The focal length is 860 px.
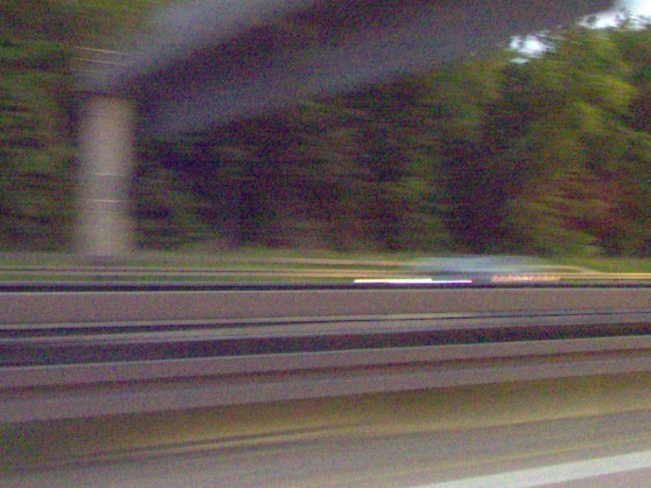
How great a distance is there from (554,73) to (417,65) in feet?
150

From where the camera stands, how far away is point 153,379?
5320 mm

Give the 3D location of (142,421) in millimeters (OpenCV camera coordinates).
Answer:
(-1266, 1190, 5844)

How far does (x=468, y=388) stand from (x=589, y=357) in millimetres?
1146

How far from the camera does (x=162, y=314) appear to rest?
18.3 feet

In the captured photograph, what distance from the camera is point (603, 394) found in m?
8.74

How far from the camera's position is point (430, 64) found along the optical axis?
1973 cm

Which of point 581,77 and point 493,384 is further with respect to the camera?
point 581,77

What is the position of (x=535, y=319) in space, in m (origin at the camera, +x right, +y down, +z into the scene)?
(1.96, 0.70, 8.89)

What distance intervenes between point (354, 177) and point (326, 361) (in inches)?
1948

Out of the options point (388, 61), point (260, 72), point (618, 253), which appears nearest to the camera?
point (388, 61)

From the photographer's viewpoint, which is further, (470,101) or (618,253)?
(618,253)

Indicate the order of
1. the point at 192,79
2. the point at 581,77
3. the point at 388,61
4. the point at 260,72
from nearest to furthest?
the point at 388,61 → the point at 260,72 → the point at 192,79 → the point at 581,77

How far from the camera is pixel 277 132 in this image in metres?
59.8

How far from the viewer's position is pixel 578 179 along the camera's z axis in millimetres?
64419

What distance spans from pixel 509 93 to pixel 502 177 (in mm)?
10270

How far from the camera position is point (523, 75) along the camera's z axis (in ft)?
238

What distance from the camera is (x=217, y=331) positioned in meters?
7.02

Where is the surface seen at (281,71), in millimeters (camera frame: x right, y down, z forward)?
(-1258, -4524, 23772)

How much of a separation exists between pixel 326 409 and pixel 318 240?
4565cm

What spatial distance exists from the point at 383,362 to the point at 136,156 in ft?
143

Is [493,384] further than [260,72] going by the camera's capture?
No

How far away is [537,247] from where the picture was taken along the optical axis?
65752 mm
